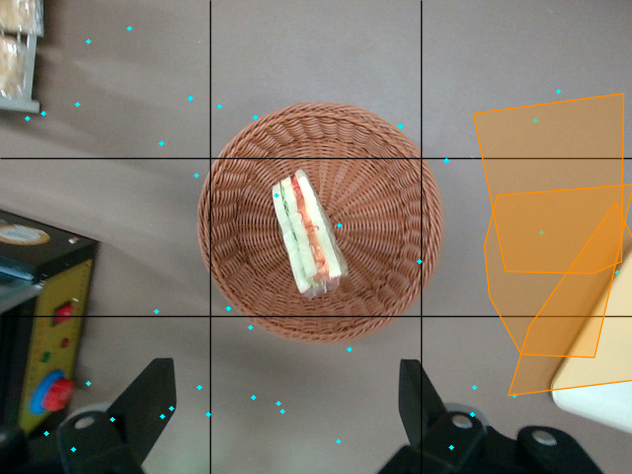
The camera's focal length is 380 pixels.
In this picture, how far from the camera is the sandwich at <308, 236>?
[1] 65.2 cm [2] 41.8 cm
2
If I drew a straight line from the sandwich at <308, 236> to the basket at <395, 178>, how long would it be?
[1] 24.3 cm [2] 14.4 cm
2
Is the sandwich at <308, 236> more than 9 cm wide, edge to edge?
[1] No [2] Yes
1
